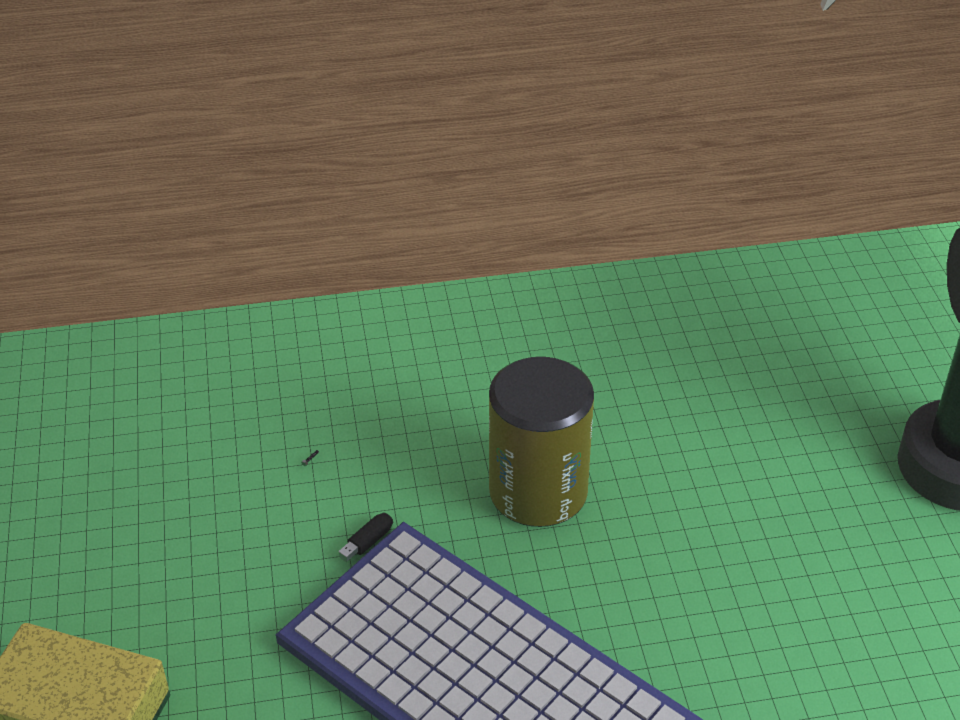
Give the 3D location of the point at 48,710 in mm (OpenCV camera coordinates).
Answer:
(-273, 221, 940)

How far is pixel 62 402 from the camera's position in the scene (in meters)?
1.19

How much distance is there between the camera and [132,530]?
3.599 feet

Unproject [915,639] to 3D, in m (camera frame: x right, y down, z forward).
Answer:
(0.299, 0.192, 1.022)

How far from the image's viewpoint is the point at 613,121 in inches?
122.28

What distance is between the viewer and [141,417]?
3.874ft

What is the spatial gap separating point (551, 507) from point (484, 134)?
2.08 meters

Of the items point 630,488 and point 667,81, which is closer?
point 630,488

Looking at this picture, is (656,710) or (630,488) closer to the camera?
(656,710)

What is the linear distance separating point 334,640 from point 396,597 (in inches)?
2.15

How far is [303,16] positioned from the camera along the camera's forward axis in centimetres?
341.6

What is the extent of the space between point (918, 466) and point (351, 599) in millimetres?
428

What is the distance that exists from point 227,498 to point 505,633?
24.7cm

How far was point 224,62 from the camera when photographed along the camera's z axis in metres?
3.28

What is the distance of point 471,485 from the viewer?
1.13 m

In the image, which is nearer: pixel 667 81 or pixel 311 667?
pixel 311 667

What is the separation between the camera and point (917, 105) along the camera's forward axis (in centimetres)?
314.1
